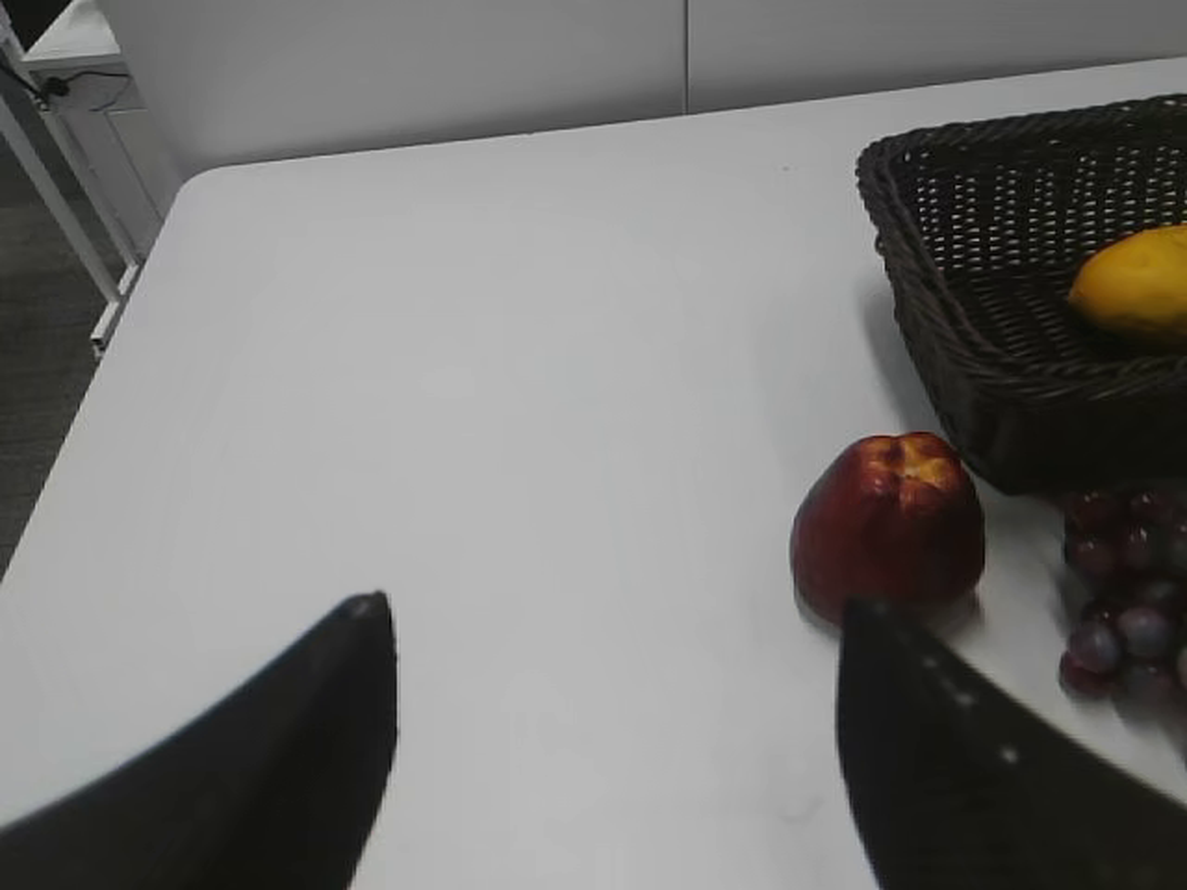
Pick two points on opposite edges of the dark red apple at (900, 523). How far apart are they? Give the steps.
True size ≈ 7.8 cm
Edge pixels: (790, 542), (982, 510)
Size in the image = √((982 − 790)² + (542 − 510)²) = 195 px
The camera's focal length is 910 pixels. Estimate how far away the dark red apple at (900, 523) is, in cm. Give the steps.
Depth = focal length × true size ÷ size in the image = 910 × 7.8 ÷ 195 = 36.4 cm
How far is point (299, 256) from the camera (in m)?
0.612
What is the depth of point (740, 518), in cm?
43.4
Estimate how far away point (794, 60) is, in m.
0.684
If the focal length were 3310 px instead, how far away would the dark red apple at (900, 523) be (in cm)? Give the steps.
Depth = focal length × true size ÷ size in the image = 3310 × 7.8 ÷ 195 = 132.4 cm
